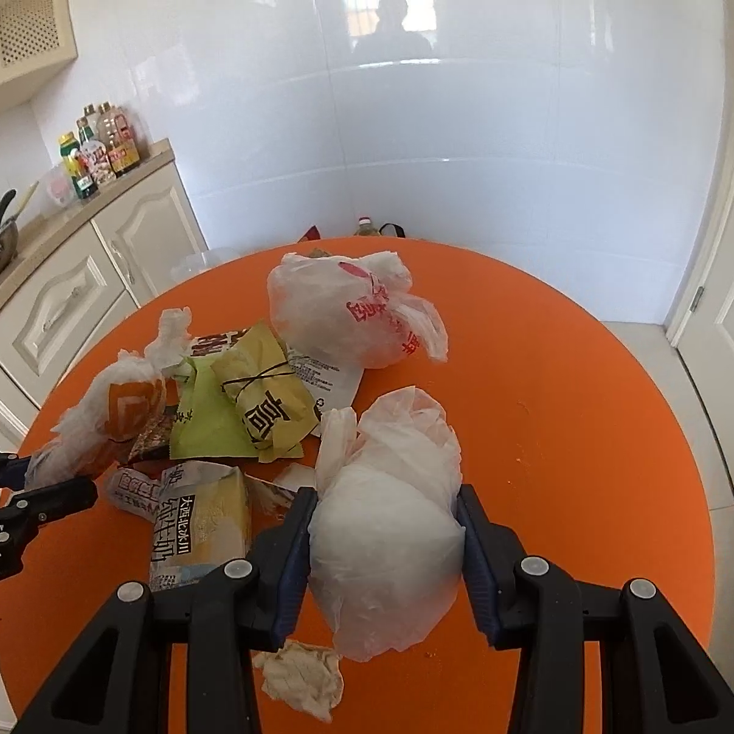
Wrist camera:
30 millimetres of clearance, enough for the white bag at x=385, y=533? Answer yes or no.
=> No
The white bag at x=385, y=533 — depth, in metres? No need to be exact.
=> 0.09 metres
